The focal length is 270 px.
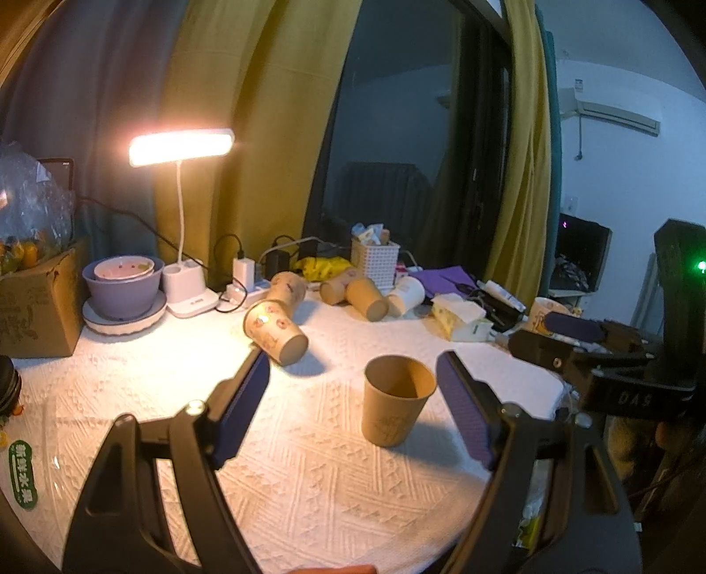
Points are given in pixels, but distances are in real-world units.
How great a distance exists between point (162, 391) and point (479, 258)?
4.130 ft

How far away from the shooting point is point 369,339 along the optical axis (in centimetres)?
46.6

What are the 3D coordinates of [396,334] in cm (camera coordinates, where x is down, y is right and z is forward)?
(8.9, 8.5, 49.2)

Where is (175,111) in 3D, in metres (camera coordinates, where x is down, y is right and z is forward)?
(-0.300, -0.300, 0.317)

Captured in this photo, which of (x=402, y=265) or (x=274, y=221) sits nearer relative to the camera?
(x=274, y=221)

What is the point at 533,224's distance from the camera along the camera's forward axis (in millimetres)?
1020

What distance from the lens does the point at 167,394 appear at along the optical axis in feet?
0.817

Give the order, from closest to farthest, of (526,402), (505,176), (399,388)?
(399,388) → (526,402) → (505,176)

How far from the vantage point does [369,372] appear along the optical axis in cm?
26.1

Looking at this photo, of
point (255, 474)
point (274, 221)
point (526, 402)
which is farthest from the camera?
point (274, 221)

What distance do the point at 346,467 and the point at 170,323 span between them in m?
0.370

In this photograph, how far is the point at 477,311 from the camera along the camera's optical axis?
1.541 ft

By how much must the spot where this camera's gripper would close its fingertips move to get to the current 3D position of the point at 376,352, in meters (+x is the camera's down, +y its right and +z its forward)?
(0.071, 0.041, 0.299)

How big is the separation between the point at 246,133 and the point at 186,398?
1.543 ft

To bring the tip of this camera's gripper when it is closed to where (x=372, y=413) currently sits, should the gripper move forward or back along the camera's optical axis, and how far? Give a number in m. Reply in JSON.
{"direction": "forward", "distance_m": 0.108}

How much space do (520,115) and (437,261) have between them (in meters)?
0.847

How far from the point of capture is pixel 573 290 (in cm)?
115.3

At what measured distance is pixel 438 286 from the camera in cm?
68.4

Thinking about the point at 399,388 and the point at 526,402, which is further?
the point at 526,402

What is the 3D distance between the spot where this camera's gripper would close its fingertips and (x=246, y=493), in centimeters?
17.5

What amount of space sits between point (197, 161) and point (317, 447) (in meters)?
0.479

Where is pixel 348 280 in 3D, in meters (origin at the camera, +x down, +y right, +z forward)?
(-0.014, -0.006, 0.576)

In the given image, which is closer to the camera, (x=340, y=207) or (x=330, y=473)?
(x=330, y=473)

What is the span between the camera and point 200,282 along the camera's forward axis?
481 millimetres

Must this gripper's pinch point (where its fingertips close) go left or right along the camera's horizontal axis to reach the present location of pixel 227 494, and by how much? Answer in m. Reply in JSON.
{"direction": "left", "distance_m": 0.106}

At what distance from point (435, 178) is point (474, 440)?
1.256 metres

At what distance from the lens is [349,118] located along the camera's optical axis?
717mm
